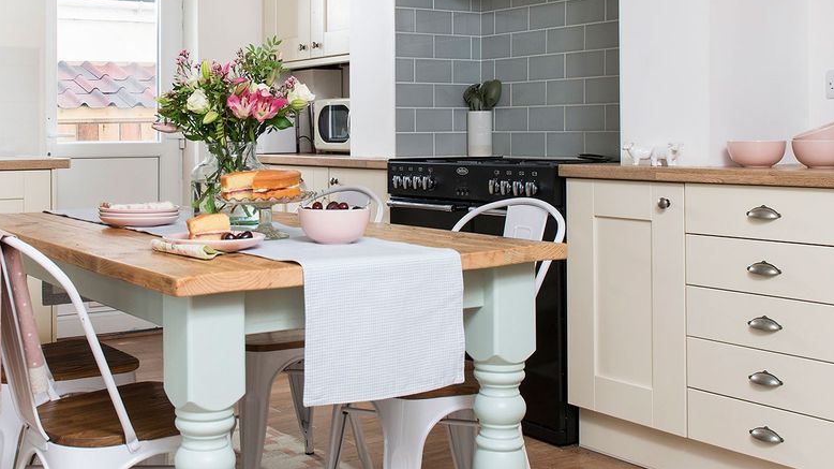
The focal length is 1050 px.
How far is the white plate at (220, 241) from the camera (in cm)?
206.1
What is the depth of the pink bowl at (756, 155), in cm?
302.9
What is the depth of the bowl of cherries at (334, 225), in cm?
223.6
